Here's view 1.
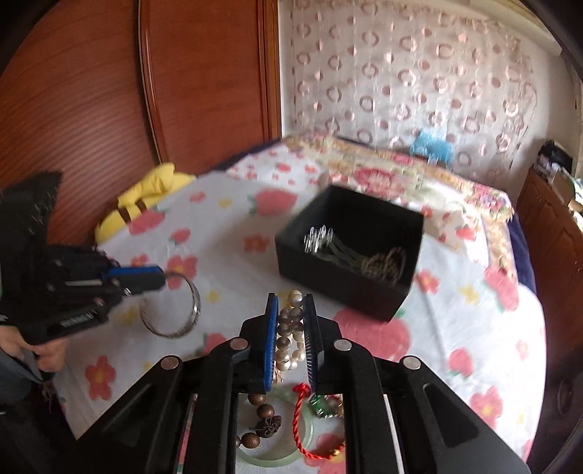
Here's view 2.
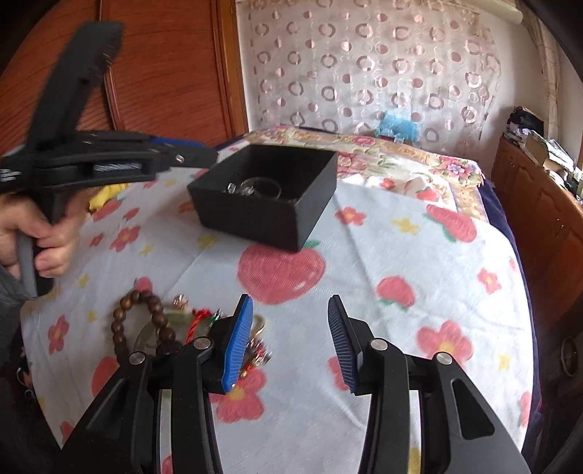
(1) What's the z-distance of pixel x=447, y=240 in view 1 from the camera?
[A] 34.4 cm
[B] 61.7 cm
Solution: [B]
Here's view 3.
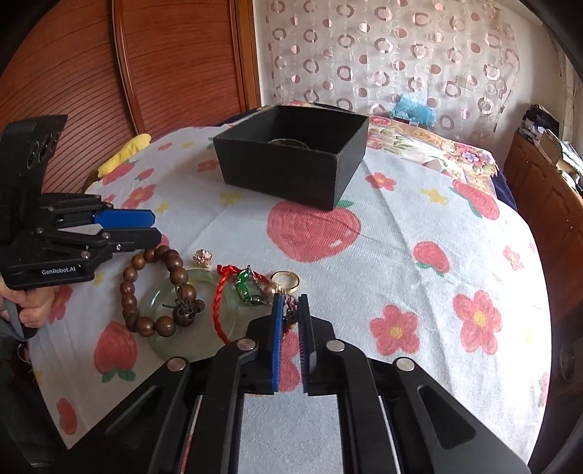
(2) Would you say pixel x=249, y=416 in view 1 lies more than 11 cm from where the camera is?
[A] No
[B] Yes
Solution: [B]
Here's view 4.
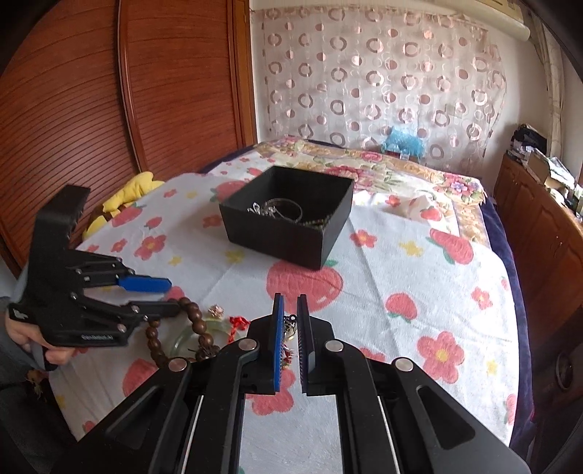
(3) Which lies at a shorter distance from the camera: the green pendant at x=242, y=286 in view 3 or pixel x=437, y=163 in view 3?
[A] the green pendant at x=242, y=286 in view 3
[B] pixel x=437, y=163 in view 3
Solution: [A]
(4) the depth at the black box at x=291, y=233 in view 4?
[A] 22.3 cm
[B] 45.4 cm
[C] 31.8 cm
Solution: [A]
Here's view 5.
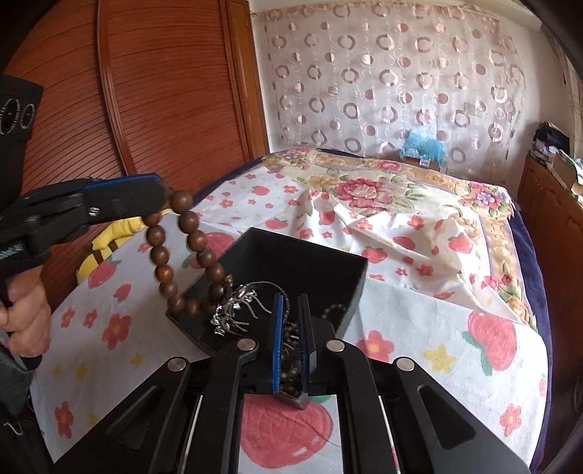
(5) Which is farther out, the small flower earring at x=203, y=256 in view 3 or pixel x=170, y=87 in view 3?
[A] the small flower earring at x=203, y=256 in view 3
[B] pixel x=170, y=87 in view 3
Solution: [B]
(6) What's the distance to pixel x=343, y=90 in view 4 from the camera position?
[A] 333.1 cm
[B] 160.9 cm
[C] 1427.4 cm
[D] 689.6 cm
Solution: [B]
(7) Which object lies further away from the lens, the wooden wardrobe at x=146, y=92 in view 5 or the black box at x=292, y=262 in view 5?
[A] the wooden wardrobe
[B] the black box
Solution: [A]
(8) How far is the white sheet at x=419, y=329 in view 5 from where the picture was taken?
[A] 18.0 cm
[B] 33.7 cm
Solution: [A]
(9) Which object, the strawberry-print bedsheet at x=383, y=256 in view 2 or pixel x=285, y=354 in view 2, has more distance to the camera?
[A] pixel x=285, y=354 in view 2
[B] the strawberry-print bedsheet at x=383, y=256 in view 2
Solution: [B]
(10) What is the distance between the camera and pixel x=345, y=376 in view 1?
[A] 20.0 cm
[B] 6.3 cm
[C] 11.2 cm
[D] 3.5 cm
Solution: [B]
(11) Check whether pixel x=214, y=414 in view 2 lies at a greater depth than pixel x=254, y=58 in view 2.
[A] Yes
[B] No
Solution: [B]
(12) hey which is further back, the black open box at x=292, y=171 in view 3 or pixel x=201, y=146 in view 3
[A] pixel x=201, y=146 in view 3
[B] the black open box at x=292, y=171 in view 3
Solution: [A]
